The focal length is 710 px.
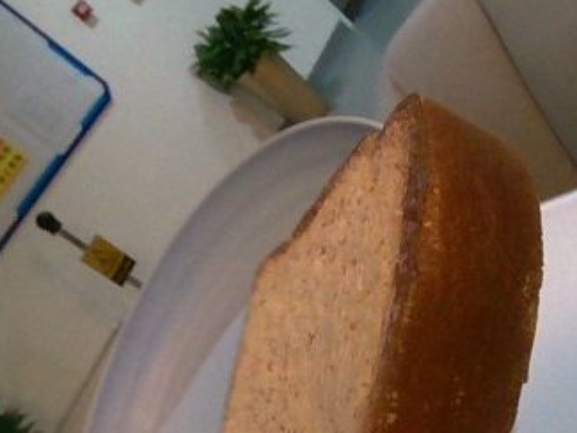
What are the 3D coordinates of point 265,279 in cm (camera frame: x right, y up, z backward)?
(-0.5, -1.5, -16.7)

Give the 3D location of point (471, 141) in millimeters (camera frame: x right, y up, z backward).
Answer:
(22, 9, -87)

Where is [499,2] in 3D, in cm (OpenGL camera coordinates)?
(25.9, 26.0, -88.7)

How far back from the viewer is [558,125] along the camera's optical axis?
896mm

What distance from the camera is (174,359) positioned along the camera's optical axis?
0.928 ft

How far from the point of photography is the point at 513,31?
2.910ft

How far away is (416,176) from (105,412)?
0.233 m

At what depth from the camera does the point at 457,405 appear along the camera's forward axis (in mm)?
73

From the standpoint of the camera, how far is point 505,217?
0.262 feet

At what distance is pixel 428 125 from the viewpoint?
0.087 metres

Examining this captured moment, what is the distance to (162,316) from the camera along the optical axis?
0.285 m

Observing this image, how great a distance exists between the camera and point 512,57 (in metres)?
0.906

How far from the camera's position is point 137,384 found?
0.282 m
